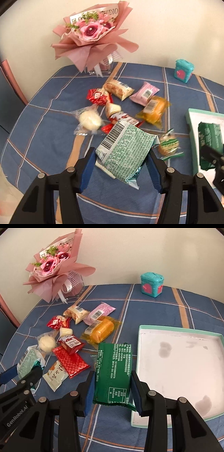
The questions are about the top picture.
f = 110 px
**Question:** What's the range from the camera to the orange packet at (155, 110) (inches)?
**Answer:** approx. 9.7 in

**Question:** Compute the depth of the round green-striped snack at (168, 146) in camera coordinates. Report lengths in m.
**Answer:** approx. 0.206 m

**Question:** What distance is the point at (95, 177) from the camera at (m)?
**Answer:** approx. 0.204 m

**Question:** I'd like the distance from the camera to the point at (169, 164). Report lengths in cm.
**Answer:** approx. 19.7 cm

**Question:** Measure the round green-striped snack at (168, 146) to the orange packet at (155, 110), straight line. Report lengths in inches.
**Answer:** approx. 3.7 in

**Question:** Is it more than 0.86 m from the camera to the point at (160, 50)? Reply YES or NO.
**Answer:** NO

